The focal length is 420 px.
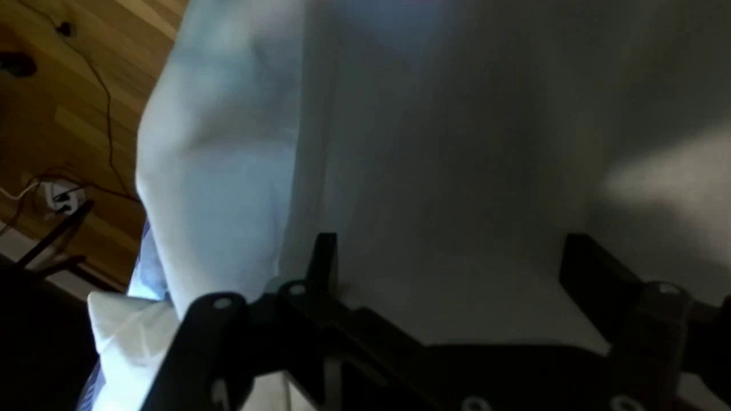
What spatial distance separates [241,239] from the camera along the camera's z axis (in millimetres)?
169

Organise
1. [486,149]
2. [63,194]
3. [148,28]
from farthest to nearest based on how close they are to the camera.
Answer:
[63,194], [148,28], [486,149]

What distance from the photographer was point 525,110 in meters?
0.155

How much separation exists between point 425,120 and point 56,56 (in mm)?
1406

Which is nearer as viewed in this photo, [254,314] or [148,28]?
[254,314]

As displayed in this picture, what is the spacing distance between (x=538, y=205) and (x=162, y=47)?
1200mm

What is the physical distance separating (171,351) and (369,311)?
0.044m

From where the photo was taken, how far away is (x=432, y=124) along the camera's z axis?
0.159 meters

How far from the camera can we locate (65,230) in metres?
1.431

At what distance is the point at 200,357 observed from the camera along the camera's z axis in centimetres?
8.9

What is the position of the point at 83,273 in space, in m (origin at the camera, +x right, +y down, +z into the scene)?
(-1.023, 0.237, 1.502)

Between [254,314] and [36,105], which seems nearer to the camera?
[254,314]

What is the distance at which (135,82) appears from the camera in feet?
3.832

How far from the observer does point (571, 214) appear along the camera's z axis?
158 mm

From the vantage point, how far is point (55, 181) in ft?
4.493

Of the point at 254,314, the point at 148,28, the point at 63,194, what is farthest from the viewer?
the point at 63,194

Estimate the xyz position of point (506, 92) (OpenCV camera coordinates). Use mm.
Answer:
(51, -42, 154)

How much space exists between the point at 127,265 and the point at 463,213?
1.674m

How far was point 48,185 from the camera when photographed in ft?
4.475

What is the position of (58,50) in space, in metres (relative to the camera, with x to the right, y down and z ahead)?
(-0.860, -0.435, 1.163)

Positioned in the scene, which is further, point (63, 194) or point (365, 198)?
point (63, 194)

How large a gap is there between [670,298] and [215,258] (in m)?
0.154

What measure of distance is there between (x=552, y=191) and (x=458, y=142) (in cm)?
4.0
